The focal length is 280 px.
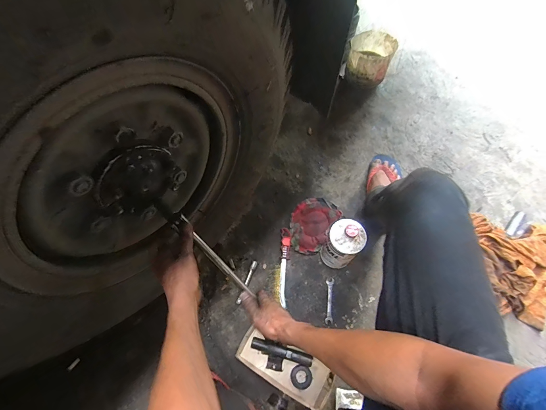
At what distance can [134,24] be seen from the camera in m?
0.267

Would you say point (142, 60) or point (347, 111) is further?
point (347, 111)

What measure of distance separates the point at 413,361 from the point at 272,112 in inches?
18.38

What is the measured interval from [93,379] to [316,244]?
2.195 feet

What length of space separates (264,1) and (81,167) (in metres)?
0.342

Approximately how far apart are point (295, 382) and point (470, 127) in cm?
101.1

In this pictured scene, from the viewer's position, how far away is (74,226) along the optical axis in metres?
0.415

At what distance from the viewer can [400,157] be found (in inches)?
37.77

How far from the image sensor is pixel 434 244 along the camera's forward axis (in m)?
0.367

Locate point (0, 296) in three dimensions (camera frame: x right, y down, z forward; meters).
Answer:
(-0.342, 0.115, 0.347)

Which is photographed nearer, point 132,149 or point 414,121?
point 132,149

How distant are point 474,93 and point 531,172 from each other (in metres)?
0.372

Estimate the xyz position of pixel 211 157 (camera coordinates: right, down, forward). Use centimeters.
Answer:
(-12.7, -9.9, 57.2)

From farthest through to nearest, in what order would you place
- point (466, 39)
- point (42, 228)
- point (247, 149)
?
point (466, 39)
point (247, 149)
point (42, 228)

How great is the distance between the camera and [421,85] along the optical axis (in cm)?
108.4

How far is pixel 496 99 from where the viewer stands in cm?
101.0

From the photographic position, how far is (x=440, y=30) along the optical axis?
3.334ft

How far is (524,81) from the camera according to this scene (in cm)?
84.2

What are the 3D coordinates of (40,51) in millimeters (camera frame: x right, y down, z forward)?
(-182, -120, 217)

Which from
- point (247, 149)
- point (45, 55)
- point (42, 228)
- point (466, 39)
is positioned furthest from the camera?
point (466, 39)

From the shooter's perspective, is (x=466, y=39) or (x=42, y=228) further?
(x=466, y=39)

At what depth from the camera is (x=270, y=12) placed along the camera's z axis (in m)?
0.410

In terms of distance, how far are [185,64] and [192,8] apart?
7.7cm
